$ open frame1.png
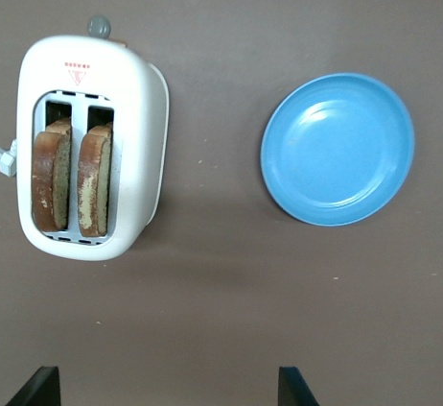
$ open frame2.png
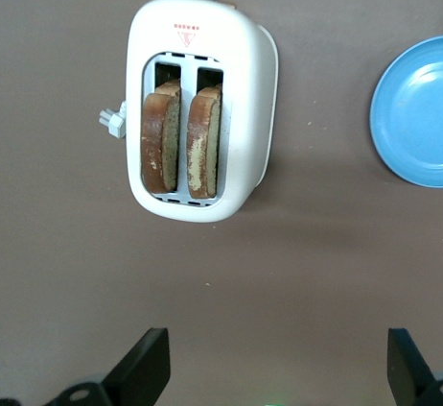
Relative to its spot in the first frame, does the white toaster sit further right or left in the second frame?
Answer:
right
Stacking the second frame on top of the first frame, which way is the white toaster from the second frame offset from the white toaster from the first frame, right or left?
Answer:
right
